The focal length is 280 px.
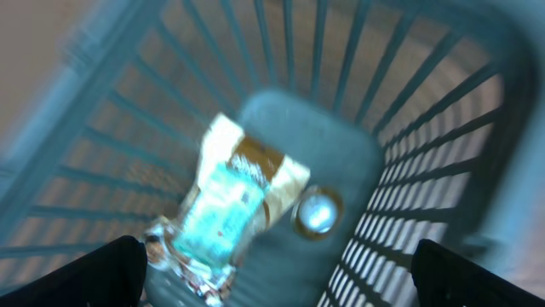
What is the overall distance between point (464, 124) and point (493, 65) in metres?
0.043

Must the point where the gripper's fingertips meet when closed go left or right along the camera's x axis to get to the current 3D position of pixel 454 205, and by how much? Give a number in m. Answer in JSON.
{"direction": "right", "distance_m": 0.113}

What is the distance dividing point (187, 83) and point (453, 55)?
25.1 cm

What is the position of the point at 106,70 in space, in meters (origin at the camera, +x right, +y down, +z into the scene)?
(-0.131, -0.066, 0.216)

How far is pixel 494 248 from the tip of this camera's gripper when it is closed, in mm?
113

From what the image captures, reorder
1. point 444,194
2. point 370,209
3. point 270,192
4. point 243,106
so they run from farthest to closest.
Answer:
point 243,106
point 270,192
point 370,209
point 444,194

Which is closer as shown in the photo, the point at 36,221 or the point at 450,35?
the point at 450,35

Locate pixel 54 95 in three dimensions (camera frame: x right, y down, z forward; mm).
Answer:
(-156, -42, 195)

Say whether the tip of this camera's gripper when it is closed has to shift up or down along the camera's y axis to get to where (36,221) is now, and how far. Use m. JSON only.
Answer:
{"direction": "down", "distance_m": 0.020}

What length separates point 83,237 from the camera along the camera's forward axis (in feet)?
0.892

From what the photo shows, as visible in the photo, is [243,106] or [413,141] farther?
[243,106]

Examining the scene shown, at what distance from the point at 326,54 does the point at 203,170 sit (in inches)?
8.63

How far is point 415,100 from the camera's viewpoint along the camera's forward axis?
27.3 cm

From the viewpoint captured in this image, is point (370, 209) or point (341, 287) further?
point (370, 209)

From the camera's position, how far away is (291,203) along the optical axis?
1.300ft

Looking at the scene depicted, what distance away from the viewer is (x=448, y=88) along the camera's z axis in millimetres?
228

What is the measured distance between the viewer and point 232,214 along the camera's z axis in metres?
0.351

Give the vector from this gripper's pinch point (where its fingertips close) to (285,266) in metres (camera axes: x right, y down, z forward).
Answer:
(0.018, 0.121, 0.285)

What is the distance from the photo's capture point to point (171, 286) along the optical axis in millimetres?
395

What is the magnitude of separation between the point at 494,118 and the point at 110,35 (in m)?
0.272

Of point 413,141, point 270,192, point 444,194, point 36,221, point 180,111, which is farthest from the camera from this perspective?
point 270,192

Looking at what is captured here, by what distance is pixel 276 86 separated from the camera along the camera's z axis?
0.419 m

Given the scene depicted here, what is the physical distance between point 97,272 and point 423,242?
98mm

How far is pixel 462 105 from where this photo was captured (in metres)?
0.216

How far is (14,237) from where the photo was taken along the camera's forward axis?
0.211 m

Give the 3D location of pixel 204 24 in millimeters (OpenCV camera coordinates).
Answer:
(-68, -129, 273)

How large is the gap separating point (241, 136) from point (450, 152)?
0.265m
